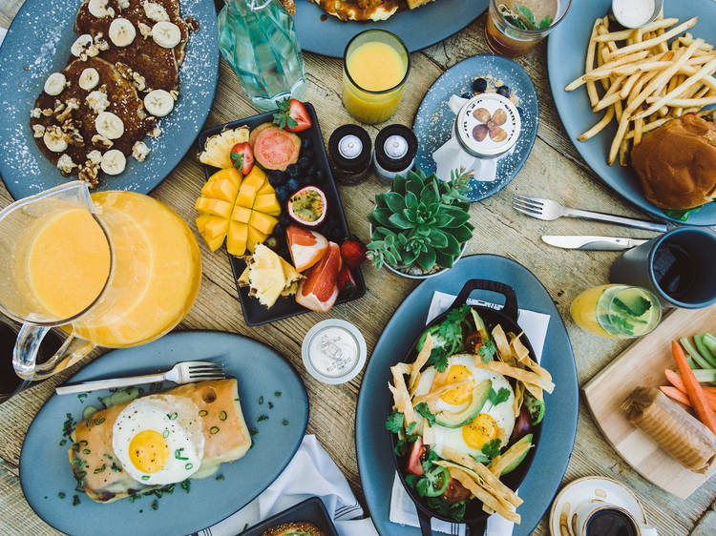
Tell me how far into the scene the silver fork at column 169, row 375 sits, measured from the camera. 25.1 inches.
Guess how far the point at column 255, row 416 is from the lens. 25.7 inches.
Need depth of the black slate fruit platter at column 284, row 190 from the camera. 25.2 inches.
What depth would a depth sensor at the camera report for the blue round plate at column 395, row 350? 25.6 inches.
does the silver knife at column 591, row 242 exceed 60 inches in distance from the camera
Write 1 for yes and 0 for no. 0
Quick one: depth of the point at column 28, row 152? 25.5 inches.
